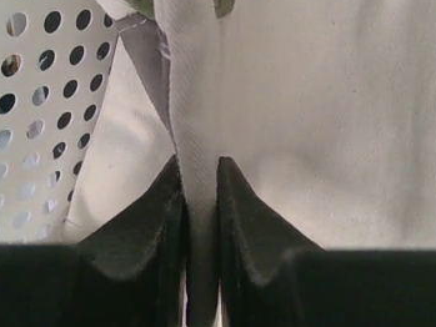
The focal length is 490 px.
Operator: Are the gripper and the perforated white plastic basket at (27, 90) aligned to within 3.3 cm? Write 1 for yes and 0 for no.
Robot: 0
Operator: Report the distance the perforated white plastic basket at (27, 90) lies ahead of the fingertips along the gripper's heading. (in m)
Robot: About 0.03 m
